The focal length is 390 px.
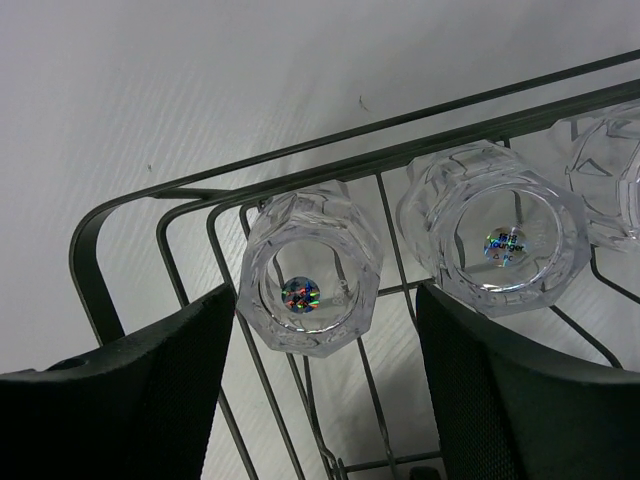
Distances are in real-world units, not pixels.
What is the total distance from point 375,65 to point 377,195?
0.211ft

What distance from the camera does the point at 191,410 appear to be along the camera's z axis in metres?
0.103

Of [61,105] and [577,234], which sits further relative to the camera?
[61,105]

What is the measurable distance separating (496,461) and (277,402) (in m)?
0.197

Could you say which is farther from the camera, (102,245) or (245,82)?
(102,245)

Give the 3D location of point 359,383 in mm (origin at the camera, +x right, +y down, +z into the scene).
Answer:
(21, 87, 239)

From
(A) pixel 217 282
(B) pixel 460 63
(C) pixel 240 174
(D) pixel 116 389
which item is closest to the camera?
(D) pixel 116 389

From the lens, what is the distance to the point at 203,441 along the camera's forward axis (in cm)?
11.2

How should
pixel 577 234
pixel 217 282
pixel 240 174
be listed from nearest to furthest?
pixel 577 234
pixel 240 174
pixel 217 282

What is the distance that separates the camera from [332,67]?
195mm

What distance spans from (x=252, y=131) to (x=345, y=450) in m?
0.208

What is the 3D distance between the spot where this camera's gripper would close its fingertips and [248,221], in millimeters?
82

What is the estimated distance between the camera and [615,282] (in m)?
0.204

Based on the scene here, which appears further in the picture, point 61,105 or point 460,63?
point 61,105

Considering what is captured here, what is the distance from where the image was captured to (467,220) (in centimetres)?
19.5

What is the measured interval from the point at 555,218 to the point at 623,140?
0.042 meters

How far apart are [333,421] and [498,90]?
213mm

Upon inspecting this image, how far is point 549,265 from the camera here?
0.396 ft

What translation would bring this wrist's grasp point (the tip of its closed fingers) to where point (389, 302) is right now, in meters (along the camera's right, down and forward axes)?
(0.037, 0.016, 0.072)

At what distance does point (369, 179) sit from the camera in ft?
0.646

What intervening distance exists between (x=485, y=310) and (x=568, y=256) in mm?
29

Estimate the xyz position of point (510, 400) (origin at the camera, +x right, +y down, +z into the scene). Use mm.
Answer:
(33, 28, 70)

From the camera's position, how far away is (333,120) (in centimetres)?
20.2

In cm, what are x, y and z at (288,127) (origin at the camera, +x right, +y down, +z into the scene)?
(-2.0, -6.0, 20.6)

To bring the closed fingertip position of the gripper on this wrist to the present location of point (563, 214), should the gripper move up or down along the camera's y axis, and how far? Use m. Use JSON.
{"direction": "up", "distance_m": 0.027}

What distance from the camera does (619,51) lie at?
0.600 feet

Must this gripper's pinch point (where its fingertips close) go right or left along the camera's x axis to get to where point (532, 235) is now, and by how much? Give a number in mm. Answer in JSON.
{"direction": "right", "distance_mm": 64}
